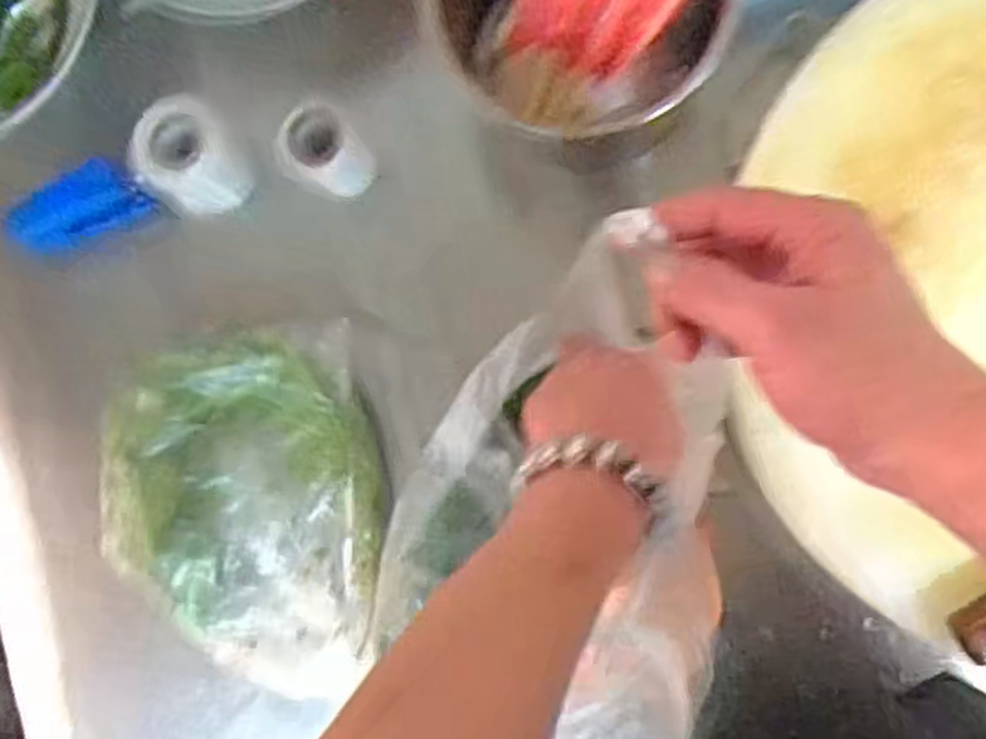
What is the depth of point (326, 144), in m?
0.571
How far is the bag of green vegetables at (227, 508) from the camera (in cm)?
57.5
